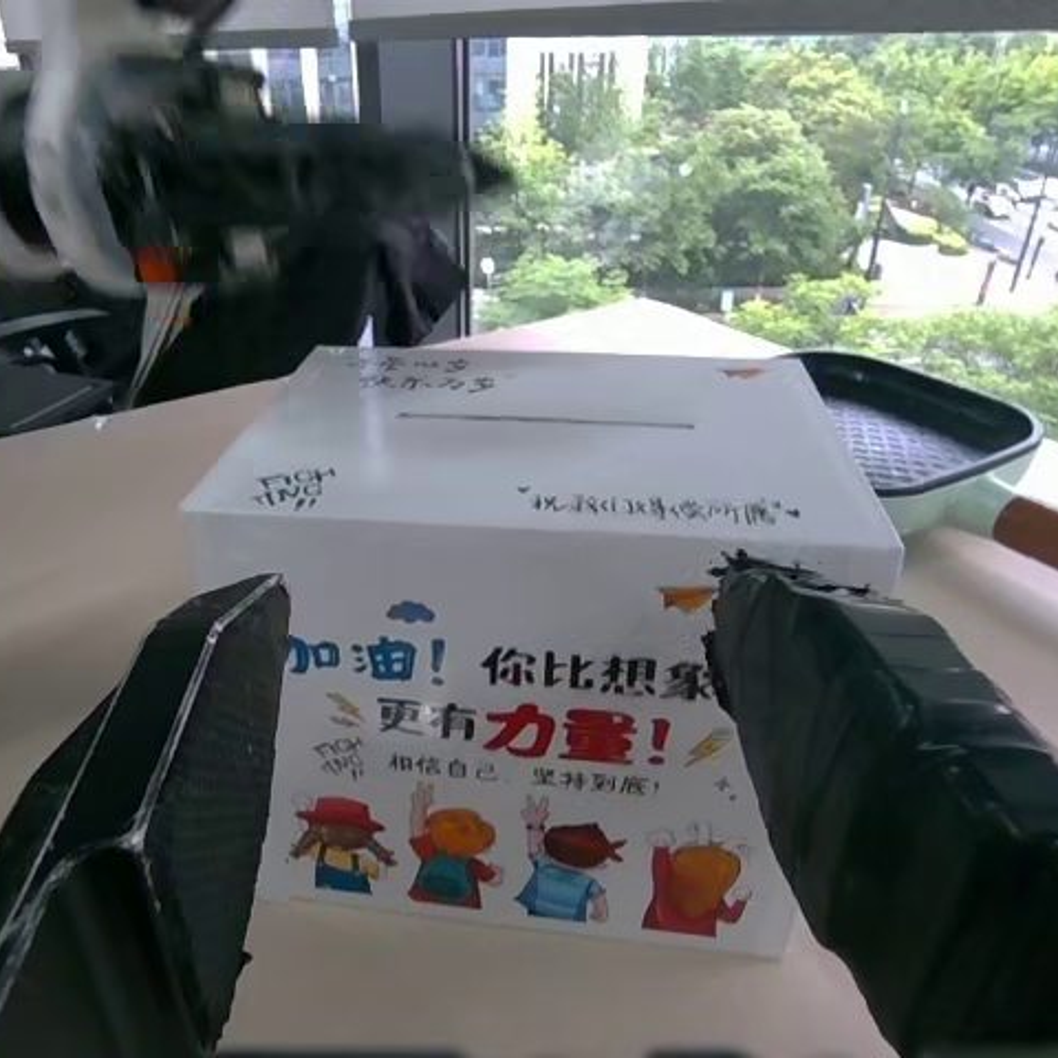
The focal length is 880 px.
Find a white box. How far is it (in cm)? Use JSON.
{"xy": [497, 530], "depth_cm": 19.5}
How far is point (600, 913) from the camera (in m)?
0.253
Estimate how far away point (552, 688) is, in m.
0.213
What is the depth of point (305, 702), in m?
0.231
